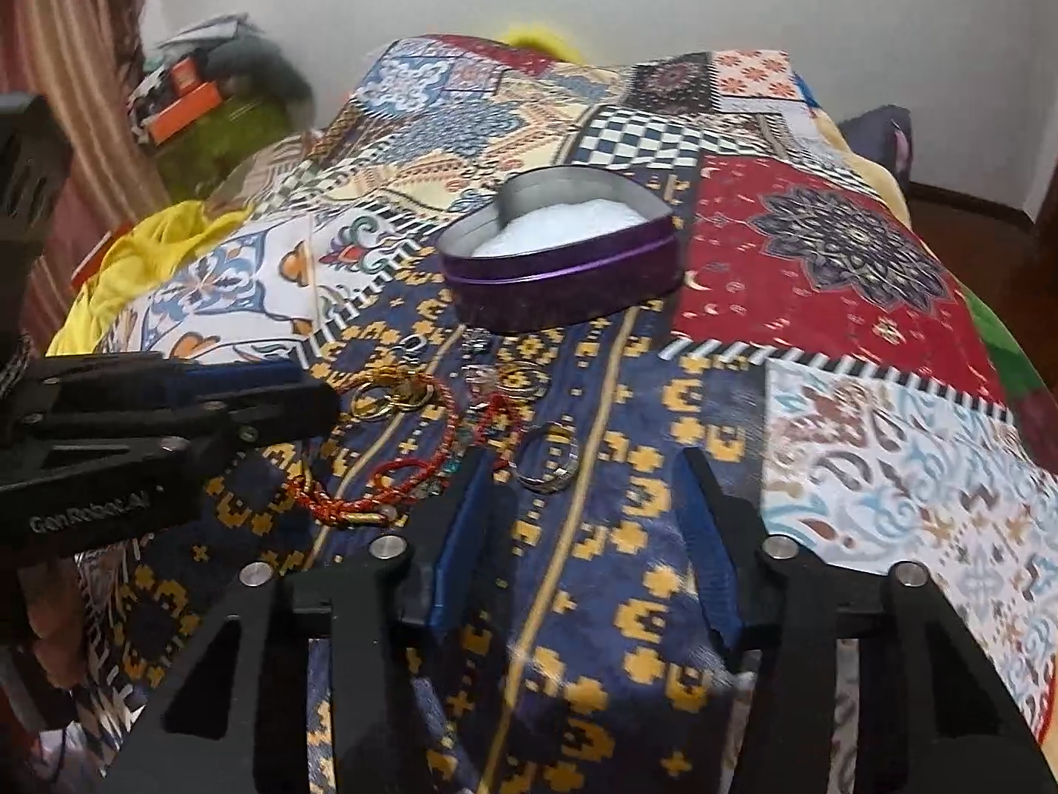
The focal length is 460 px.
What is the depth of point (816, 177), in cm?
26.7
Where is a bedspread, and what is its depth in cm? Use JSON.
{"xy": [820, 354], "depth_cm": 14.6}
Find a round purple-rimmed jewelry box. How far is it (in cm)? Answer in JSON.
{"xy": [598, 277], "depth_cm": 17.1}
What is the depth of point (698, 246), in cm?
21.2
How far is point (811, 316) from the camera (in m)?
0.164
